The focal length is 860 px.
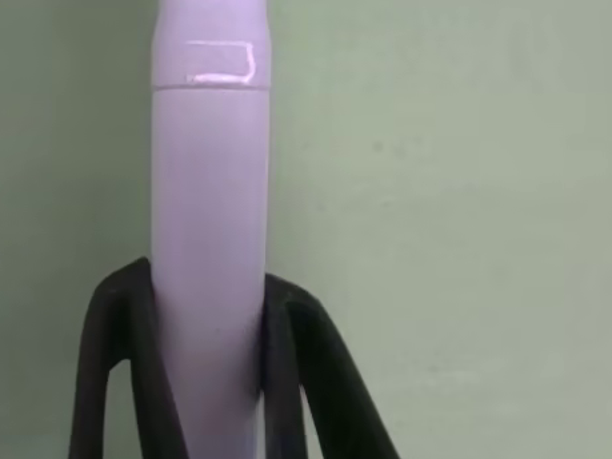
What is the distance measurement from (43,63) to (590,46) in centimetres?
9.4

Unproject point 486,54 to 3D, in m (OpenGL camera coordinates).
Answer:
(0.030, 0.030, -0.161)

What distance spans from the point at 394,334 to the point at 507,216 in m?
0.029

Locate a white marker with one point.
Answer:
(207, 184)

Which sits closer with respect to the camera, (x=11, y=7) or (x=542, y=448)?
(x=11, y=7)

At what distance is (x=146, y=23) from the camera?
14.9cm

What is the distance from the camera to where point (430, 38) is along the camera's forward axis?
0.159 metres

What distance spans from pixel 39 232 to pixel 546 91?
0.092 metres

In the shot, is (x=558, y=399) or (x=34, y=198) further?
(x=558, y=399)

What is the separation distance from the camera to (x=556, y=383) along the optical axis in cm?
16.6

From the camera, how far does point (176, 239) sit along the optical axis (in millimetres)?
145

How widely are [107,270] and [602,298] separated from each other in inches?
3.50

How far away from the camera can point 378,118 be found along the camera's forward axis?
15.7cm

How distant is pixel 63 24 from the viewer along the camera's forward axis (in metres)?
0.146

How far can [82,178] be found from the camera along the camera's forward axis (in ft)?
0.484

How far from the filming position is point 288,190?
15.5 cm

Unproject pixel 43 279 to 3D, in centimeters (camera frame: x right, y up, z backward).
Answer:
(-4.6, -0.9, -14.7)
